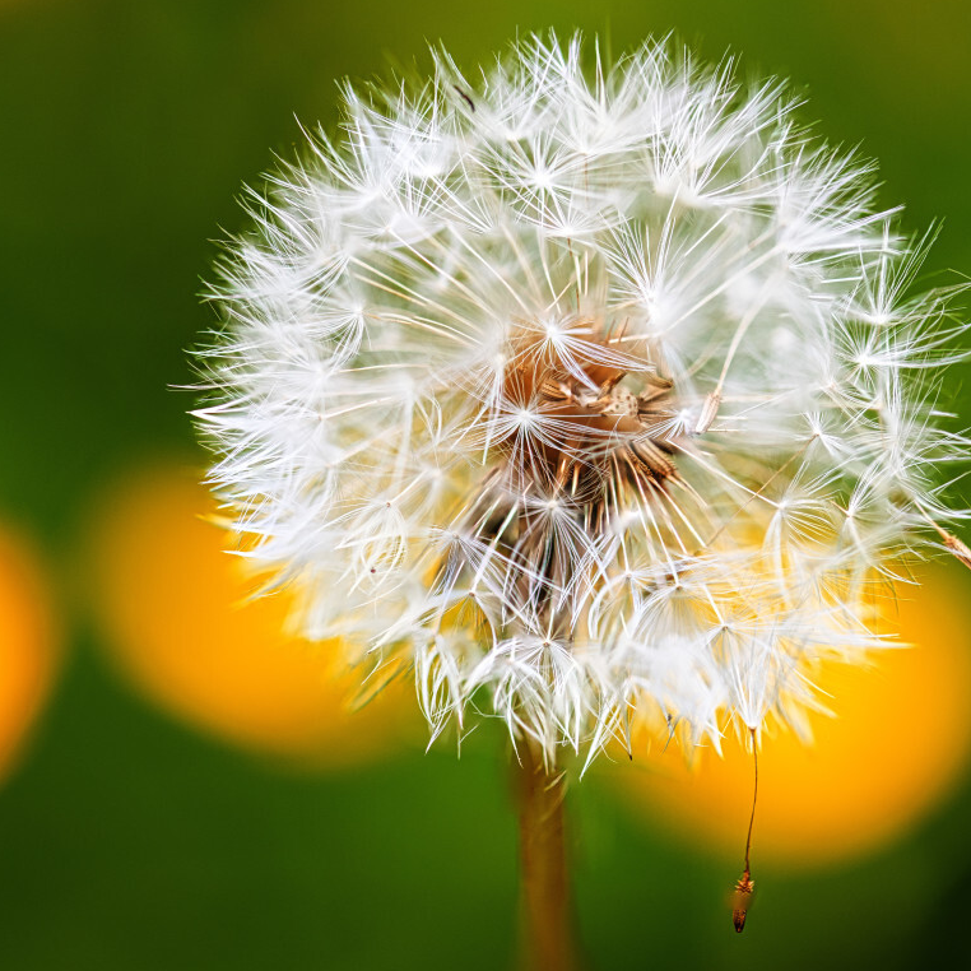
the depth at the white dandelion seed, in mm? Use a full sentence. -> Measured from the camera, the white dandelion seed is 64 mm away.
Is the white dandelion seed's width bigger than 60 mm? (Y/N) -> N
